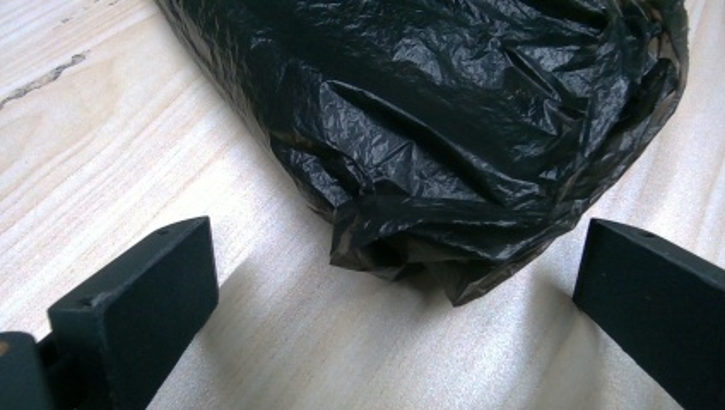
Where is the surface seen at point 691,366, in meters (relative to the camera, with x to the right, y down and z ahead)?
(0.056, 0.028, 0.063)

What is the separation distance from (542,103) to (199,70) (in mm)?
119

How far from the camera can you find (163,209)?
11.2 cm

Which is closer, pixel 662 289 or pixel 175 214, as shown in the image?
pixel 662 289

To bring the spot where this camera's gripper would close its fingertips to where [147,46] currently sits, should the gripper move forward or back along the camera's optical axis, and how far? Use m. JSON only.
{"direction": "forward", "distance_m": 0.029}

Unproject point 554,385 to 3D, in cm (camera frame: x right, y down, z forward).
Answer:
(4.8, 4.5, 9.2)

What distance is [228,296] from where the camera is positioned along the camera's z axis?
0.331 ft

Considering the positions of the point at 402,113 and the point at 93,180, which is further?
the point at 93,180

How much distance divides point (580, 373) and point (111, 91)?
17.2 cm

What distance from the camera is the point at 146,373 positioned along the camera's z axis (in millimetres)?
60

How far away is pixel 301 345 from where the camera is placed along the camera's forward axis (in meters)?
0.10

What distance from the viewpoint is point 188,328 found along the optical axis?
73 mm

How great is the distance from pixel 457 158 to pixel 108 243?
0.10m

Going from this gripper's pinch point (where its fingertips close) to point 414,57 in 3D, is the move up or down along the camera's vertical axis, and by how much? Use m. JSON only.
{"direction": "up", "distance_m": 0.039}

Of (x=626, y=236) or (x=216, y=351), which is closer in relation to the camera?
(x=626, y=236)

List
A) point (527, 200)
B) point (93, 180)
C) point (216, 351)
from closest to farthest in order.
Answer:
point (527, 200) → point (216, 351) → point (93, 180)

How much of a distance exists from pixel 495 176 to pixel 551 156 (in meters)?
0.01

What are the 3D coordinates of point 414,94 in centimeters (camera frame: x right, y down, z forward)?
(1.0, -2.2, 7.2)

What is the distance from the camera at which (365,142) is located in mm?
70

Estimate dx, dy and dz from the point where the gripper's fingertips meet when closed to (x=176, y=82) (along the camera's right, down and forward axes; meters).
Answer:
(-0.077, -0.052, 0.021)

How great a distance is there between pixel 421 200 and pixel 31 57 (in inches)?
6.47

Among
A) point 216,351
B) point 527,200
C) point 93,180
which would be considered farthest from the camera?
point 93,180

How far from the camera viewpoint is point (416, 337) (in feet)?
0.32

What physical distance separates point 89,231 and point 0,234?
0.03 m

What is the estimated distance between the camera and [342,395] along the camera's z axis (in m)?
0.09

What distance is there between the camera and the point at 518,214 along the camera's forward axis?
0.06m

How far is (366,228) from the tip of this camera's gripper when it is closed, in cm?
5.2
